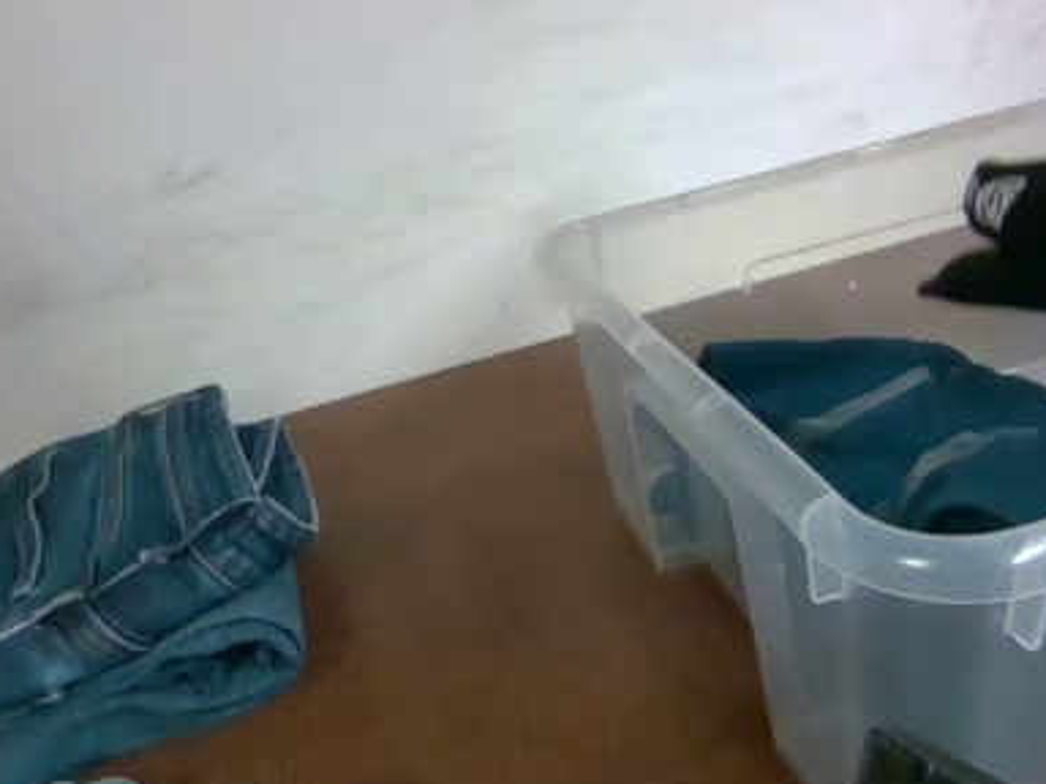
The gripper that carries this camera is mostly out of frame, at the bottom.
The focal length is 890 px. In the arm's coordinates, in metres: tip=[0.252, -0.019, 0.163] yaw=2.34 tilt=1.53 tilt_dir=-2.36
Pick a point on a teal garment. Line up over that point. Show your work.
Teal garment: at (957, 450)
Spot straight below the gripper: below the image
Offset right in the image ≈ 0.151 m
Offset up in the image ≈ 0.181 m
Image right, in the arm's axes = (cos(yaw), sin(yaw)) = (cos(2.34), sin(2.34)) = (-0.696, 0.718)
Image up, in the arm's axes = (-sin(yaw), cos(yaw)) = (-0.718, -0.696)
Move = offset right × image right + offset up × image up = 0.151 × (-0.696, 0.718) + 0.181 × (-0.718, -0.696) = (-0.235, -0.018) m
Target = tip + move = (0.252, -0.019) + (-0.235, -0.018) = (0.017, -0.037) m
Length of the move = √((-0.235)² + (-0.018)²) = 0.236 m
Lined up before the move (within 0.02 m)? 0.236 ≥ 0.02, so no
